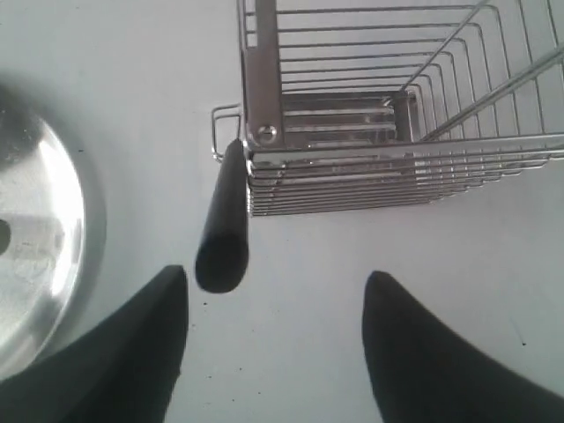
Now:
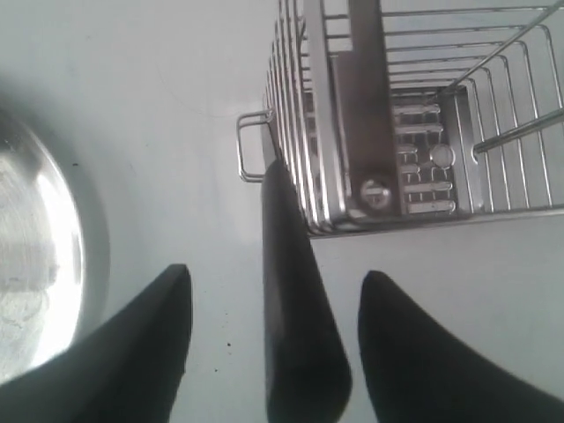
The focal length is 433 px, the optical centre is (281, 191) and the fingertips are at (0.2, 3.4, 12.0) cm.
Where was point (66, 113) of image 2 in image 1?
[74, 107]
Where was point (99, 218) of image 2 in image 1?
[98, 195]
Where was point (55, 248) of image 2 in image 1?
[61, 219]
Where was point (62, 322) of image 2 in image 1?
[63, 279]
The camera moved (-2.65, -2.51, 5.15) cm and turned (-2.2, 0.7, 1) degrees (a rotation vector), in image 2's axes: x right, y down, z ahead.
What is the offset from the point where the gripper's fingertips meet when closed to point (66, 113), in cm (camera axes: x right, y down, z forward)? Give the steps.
Match in image 1: (74, 107)
Lens distortion: small
Corrected for the turn = (74, 107) rotated by (2.2, -0.7, -1) degrees = (64, 93)
Disparity in y = 93 − 113 = -20 px
Pixels from centre = 93 − 191 = -98 px
Depth = (focal length × move down − pixels from centre × move ahead) ÷ disparity = (433 × (-2.51) − (-98) × 5.15) ÷ (-20) = (-1086.83 − (-504.7)) ÷ (-20) = -582.13 ÷ (-20) = 29.1 cm
Right of the camera ≈ -14.3 cm
Down from the camera ≈ -5.2 cm
From the fingertips = (right, down, depth) − fingertips = (-14.3, -5.2, 29.1) − (0.2, 3.4, 12.0) = (-14.5, -8.6, 17.1) cm
Between the fingers? no
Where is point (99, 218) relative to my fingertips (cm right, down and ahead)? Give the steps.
Match in image 1: (98, 195)
Lens distortion: small
Corrected for the turn = (98, 195) rotated by (2.2, -0.7, -1) degrees = (92, 182)
Disparity in y = 182 − 218 = -36 px
Pixels from centre = 182 − 191 = -9 px
Depth = (focal length × move down − pixels from centre × move ahead) ÷ disparity = (433 × (-2.51) − (-9) × 5.15) ÷ (-36) = (-1086.83 − (-46.35)) ÷ (-36) = -1040.48 ÷ (-36) = 28.9 cm
Right of the camera = (x − centre x) × depth ÷ focal length = (99 − 281) × 28.9 ÷ 433 = -12.1 cm
Down from the camera = (y − centre y) × depth ÷ focal length = (218 − 191) × 28.9 ÷ 433 = 1.8 cm
From the fingertips = (right, down, depth) − fingertips = (-12.1, 1.8, 28.9) − (0.2, 3.4, 12.0) = (-12.3, -1.6, 16.9) cm
Between the fingers? no
